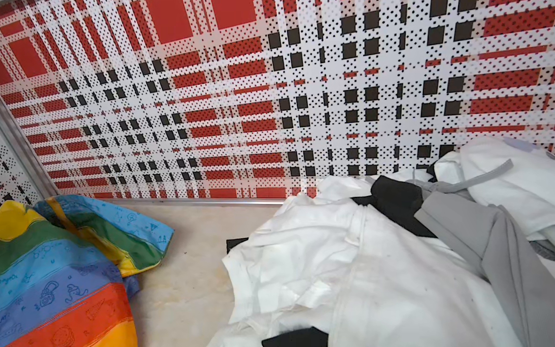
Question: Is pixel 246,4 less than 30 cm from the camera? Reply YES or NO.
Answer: NO.

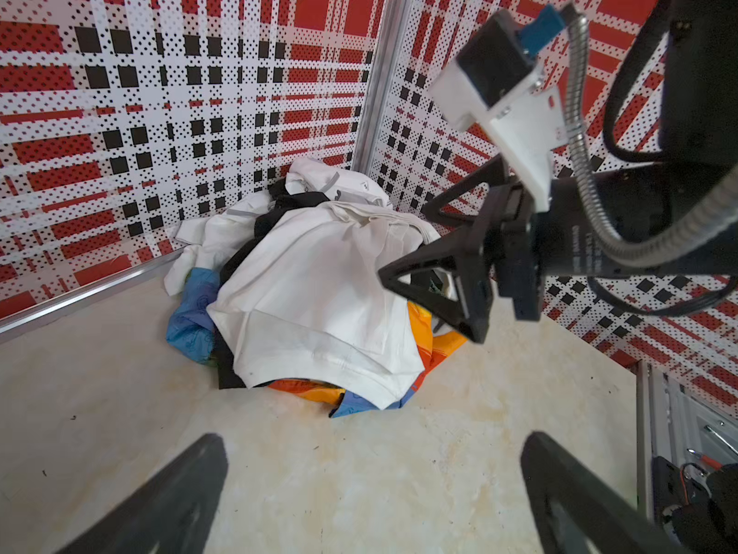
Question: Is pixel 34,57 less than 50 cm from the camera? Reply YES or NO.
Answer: YES.

